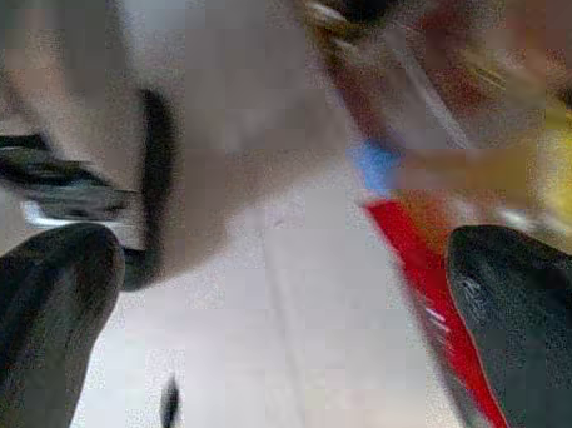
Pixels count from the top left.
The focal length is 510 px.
[request] Find the distance between point (329,305) and the camera. (in m)
[reply] About 0.562 metres.
[request] Find the distance between point (556,403) and the camera. (in m)
[reply] About 0.073 metres.
[request] Find the distance between point (557,368) and the camera. (in m)
[reply] About 0.072 metres.
[request] Find the distance between point (265,351) and the camera. (in m)
[reply] About 0.564 metres.
[request] Find the distance between point (396,409) and the camera. (in m)
[reply] About 0.579 metres.
[request] Find the distance between point (238,194) and the camera. (in m)
[reply] About 0.547 metres.
[request] Could you estimate how far point (561,283) is from the camera in m?
[reply] Estimated at 0.073 metres.
[request] For the log: distance between point (396,409) and point (329,305) in m?
[reply] Around 0.142 metres.
